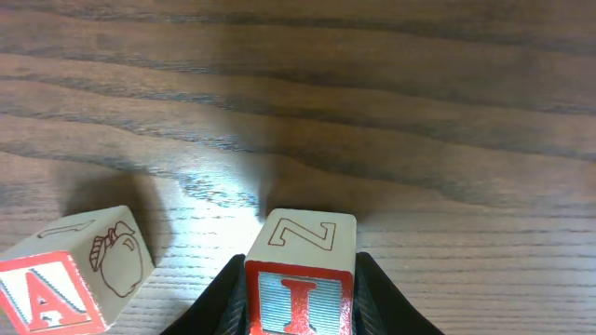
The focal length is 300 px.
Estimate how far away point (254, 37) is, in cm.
9.2
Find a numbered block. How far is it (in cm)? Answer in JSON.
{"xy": [301, 259], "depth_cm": 8.3}
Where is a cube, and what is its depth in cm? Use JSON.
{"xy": [75, 270], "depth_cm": 8.5}
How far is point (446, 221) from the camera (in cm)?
10.8
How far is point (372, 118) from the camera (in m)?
0.098
